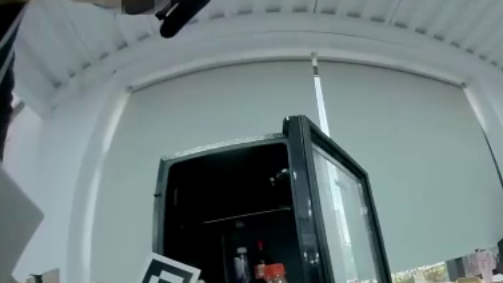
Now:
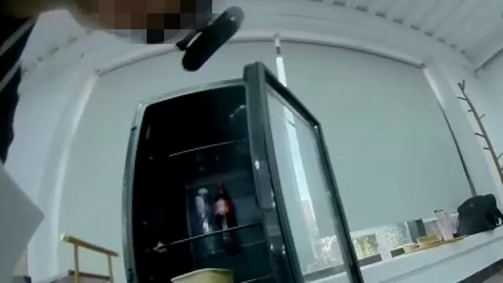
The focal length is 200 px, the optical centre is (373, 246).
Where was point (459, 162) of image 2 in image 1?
[501, 191]
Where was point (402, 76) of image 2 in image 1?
[442, 98]
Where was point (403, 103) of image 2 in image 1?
[445, 128]
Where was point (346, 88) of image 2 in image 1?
[386, 114]
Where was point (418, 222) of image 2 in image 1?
[457, 260]
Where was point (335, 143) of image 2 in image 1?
[376, 176]
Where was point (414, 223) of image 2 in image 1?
[453, 262]
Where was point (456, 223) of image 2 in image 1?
[496, 259]
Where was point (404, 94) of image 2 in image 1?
[446, 117]
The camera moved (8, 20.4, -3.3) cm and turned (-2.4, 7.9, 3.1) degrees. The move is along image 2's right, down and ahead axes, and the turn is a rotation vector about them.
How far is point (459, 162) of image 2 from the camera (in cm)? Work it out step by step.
Same point in image 1: (501, 191)
Lens distortion: too large to triangulate
Depth ≈ 195.0 cm
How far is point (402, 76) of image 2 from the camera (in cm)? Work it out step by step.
Same point in image 1: (442, 98)
Lens distortion: too large to triangulate
Depth ≈ 180.7 cm
